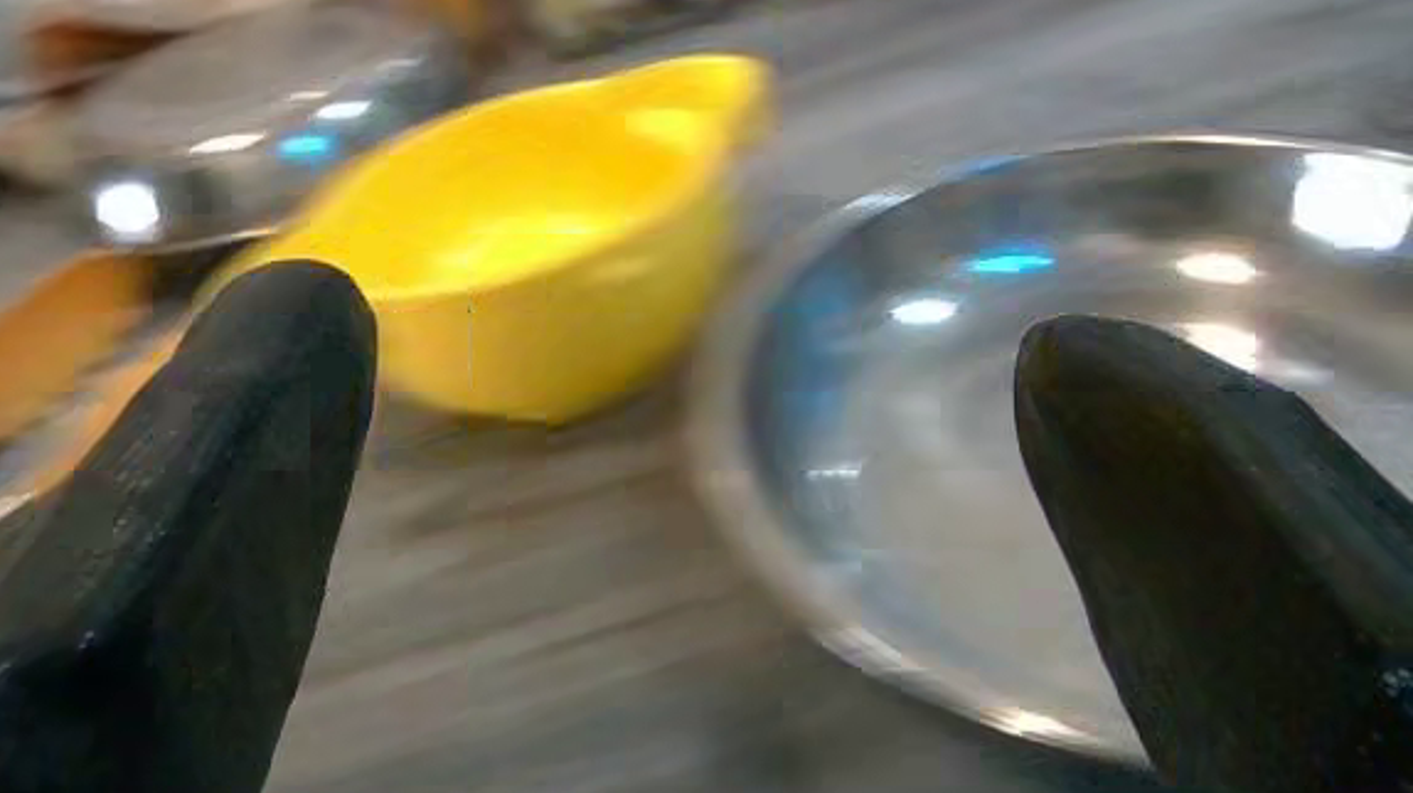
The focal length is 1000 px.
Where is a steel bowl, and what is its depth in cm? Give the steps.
Position in the image: (200, 144)
Opposite edges: (82, 190), (455, 47)
Apparent span = sqrt((455 - 82)**2 + (190 - 47)**2) = 399 px
Real span ~ 14.6 cm
Distance = focal length * real span / apparent span = 1000 * 14.6 / 399 = 36.6 cm
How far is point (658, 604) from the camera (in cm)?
19.2
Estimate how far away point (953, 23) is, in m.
0.395
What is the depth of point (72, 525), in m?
0.060
